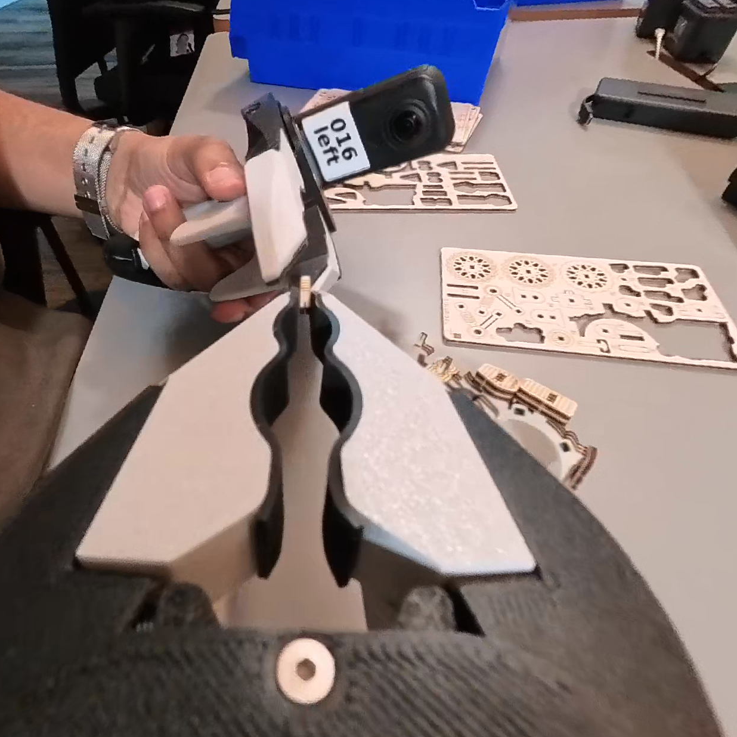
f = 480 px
From the part-built model at (523, 396), how far is the cut-out sheet at (597, 306)?
[A] 0.133 metres
[B] 0.061 metres
A
How far away does the table at (665, 541) sit from the point where this was shot?
[A] 0.224 metres
[B] 0.047 metres
[C] 0.103 metres
A
From the spot at (676, 377), how far is the table at (665, 541)?
[A] 0.220 metres
[B] 0.100 metres
B
Is the part-built model at (523, 396) farther from the camera than the cut-out sheet at (597, 306), or is it the other way around?
[A] the cut-out sheet
[B] the part-built model
A
